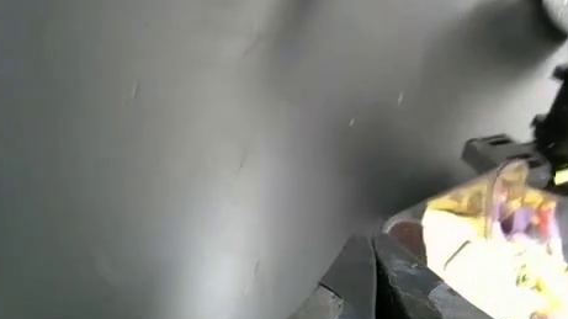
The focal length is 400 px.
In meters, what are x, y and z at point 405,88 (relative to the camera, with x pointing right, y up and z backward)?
(0.105, 0.061, -0.339)

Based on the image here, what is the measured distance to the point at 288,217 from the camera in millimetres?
257

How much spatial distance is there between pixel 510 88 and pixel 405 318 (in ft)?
1.401

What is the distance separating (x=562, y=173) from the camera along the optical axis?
0.854 ft

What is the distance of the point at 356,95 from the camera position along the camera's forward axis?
0.313m

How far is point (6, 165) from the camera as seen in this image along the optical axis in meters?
0.204

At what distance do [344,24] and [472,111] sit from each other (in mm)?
151

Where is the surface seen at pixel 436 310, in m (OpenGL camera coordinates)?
(0.025, -0.024, -0.061)

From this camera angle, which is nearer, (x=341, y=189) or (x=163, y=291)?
(x=163, y=291)

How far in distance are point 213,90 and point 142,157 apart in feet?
0.206

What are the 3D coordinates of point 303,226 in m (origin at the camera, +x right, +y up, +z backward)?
(0.013, -0.043, -0.259)

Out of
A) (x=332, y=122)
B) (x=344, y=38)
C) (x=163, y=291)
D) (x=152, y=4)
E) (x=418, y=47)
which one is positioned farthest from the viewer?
(x=418, y=47)

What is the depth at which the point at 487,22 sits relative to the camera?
42.9 cm

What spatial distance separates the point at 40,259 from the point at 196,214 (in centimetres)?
7.6

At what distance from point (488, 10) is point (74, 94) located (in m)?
0.422

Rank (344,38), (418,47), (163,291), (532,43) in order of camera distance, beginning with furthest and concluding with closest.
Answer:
(532,43)
(418,47)
(344,38)
(163,291)

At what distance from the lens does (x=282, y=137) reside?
27.3 cm

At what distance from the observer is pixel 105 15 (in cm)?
24.8

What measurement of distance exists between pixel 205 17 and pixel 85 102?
0.316 ft

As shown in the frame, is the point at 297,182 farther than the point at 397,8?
No

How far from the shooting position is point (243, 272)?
0.768ft

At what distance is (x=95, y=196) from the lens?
0.216 metres
